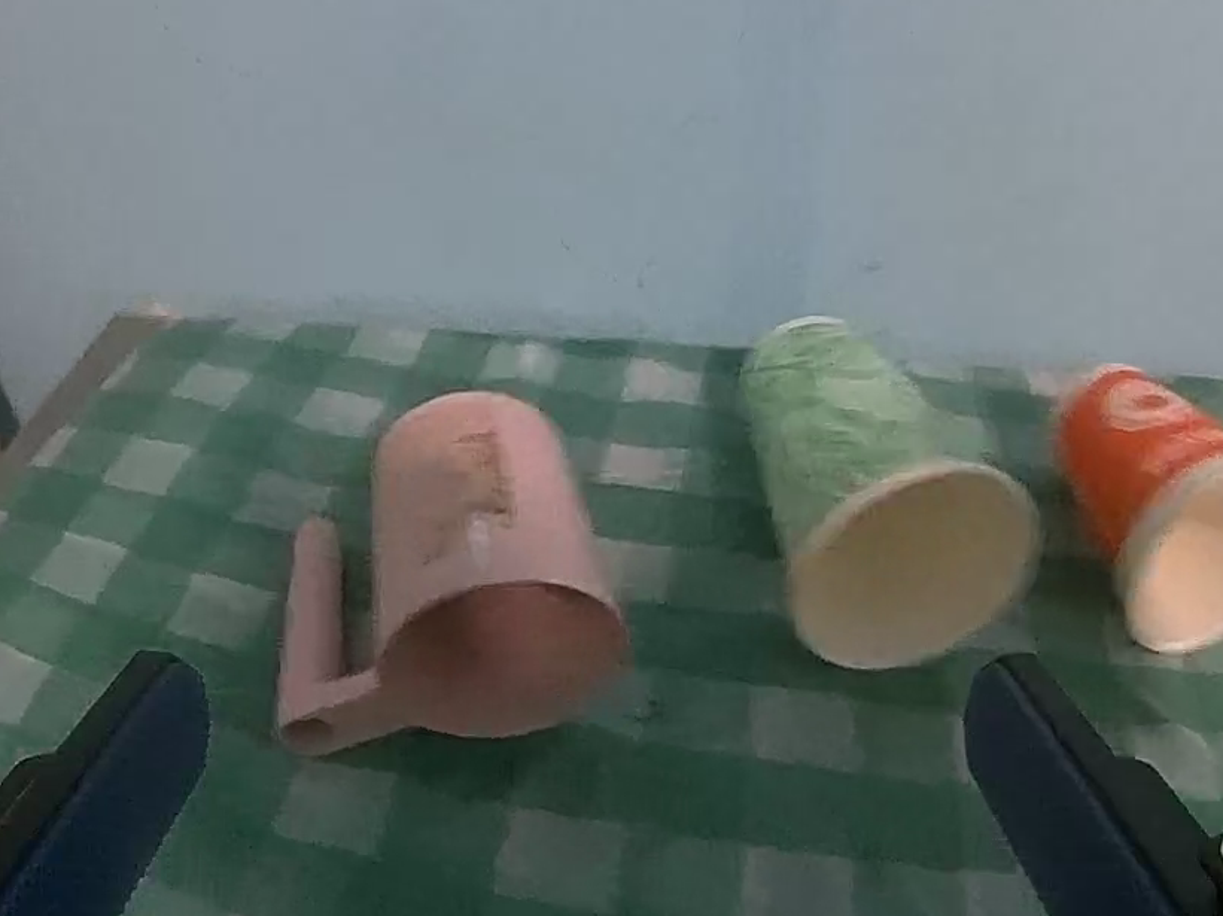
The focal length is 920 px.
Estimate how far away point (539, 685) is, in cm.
27.5
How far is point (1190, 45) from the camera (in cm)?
34.4
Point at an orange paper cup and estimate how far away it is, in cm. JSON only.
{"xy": [1179, 499], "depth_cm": 26.8}
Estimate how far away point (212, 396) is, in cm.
40.8
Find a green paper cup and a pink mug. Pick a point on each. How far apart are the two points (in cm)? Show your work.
Green paper cup: at (904, 545), depth ≈ 30.9 cm
Pink mug: at (499, 626), depth ≈ 27.7 cm
Offset across the image ≈ 14.2 cm
Depth offset = 30.9 − 27.7 = 3.2 cm
Distance = √(offset across the image² + depth offset²) = √(14.2² + 3.2²) = 14.6 cm
